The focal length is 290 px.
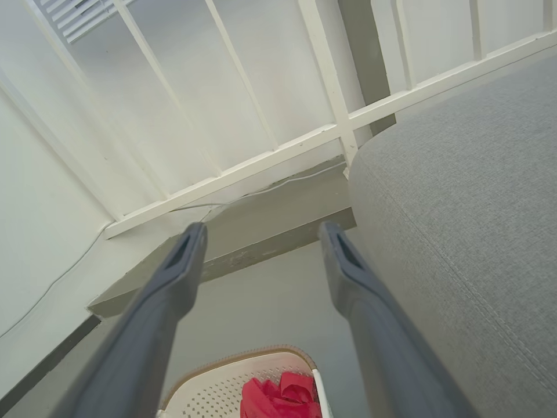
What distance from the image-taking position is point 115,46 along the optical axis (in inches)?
32.94

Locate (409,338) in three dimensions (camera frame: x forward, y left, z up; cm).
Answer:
(6.7, -3.0, -2.9)

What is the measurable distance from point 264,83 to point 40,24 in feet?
2.082

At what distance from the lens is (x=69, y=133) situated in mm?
813

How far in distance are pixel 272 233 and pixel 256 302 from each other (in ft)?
0.665

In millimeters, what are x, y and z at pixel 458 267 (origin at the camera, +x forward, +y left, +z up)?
(265, -160, -53)

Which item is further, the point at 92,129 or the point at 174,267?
the point at 92,129

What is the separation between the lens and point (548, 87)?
1.180 ft

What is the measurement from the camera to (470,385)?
0.232 metres

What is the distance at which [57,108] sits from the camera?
30.80 inches

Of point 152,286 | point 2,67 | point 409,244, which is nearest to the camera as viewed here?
point 152,286

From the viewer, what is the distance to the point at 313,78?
0.952m

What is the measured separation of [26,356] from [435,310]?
1137 millimetres

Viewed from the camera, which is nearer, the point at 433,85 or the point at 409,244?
the point at 409,244

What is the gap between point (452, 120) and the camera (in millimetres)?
408

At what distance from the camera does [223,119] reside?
3.275 ft

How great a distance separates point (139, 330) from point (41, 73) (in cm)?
103.5

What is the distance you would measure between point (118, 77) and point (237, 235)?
25.87 inches

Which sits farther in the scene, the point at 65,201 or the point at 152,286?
the point at 65,201

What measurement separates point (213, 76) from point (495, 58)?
2.604 feet

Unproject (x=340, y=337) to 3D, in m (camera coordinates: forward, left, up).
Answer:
(0.586, -0.125, -0.261)

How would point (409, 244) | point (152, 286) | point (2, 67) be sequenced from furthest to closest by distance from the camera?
1. point (2, 67)
2. point (409, 244)
3. point (152, 286)

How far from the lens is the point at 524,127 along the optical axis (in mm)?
325
